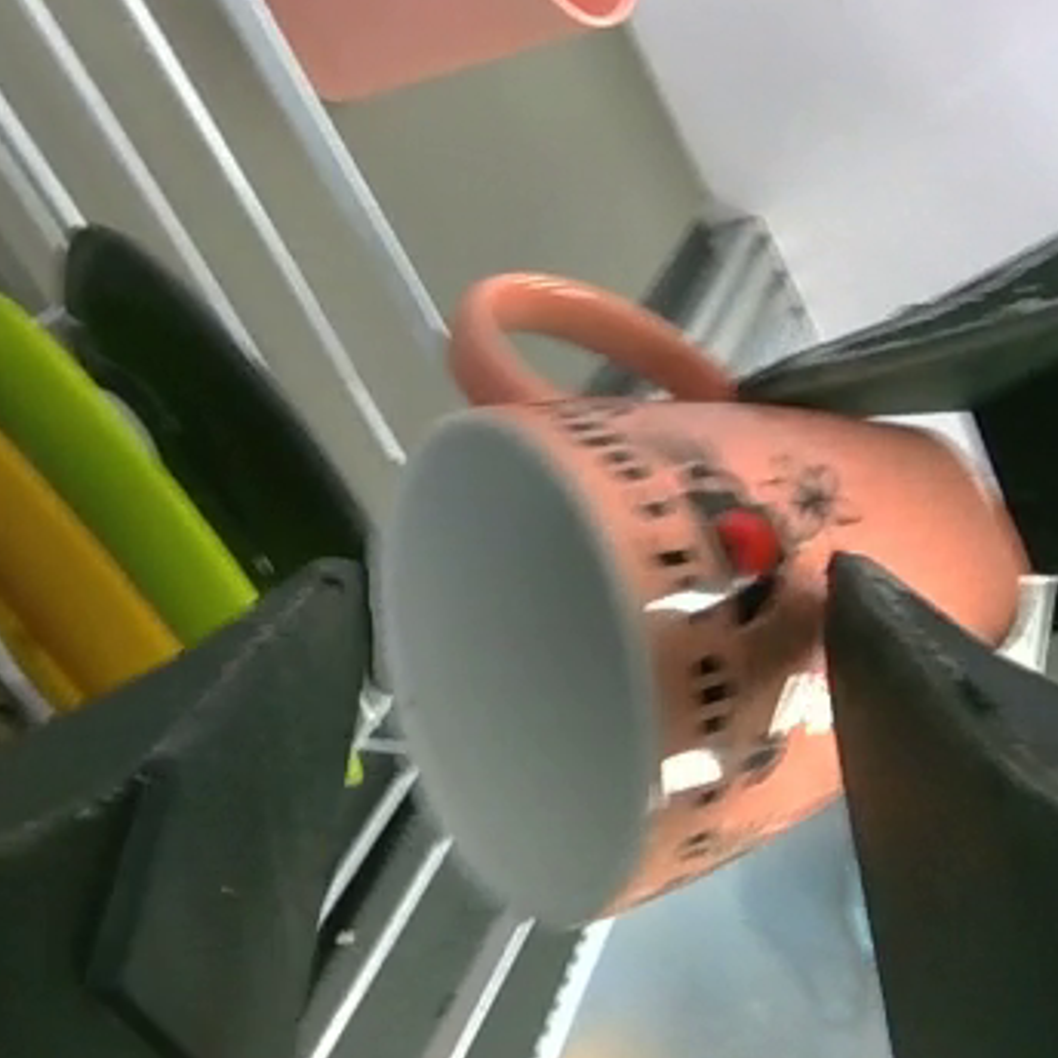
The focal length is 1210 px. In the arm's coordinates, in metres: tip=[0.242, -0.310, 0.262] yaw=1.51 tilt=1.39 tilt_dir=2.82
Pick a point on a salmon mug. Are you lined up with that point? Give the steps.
Salmon mug: pixel (598, 564)
Spot straight below the gripper: (589, 584)
Offset right in the picture: about -0.008 m
Offset up in the picture: about -0.001 m
Picture right, in the arm's axes = (cos(yaw), sin(yaw)) = (cos(1.51), sin(1.51)) = (0.061, 0.998)
Picture up, in the arm's axes = (-sin(yaw), cos(yaw)) = (-0.998, 0.061)
Move = offset right * picture right + offset up * picture up = -0.008 * (0.061, 0.998) + (-0.001) * (-0.998, 0.061) = (0.001, -0.008) m
Goal = tip + move = (0.242, -0.310) + (0.001, -0.008) = (0.243, -0.318) m
Distance to move = sqrt(0.001^2 + (-0.008)^2) = 0.008 m
Lined up (within 0.02 m)? 0.008 < 0.02, so yes
